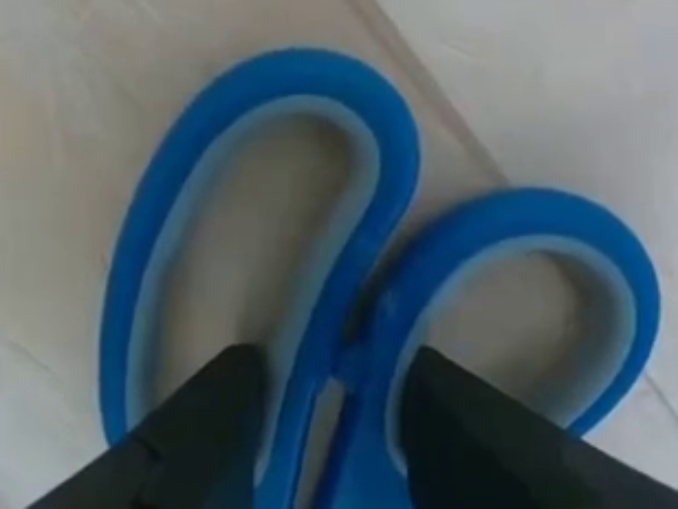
Query: How far apart, point to point, are pixel (188, 496) and pixel (285, 60) in cm?
Result: ~5.4 cm
Query: How far into the scene is pixel (514, 441), counting from the camera in cm?
Result: ~7.5 cm
Query: What's the range from the camera to pixel (188, 496) in cm?
Result: ~6.0 cm
Query: the depth at pixel (285, 60) in cm?
Result: ~8.9 cm
Query: Kindly provide the distance between pixel (128, 135) and pixel (514, 441). Measure in cm.
Result: ~6.1 cm
Query: What is the depth value of pixel (302, 366) in cm?
Result: ~10.2 cm
Query: Find the distance between pixel (128, 135) and the camera. Measure in cm.
Result: ~9.4 cm
Query: How far away from the viewer does pixel (238, 51) sit in cm?
Result: ~9.2 cm
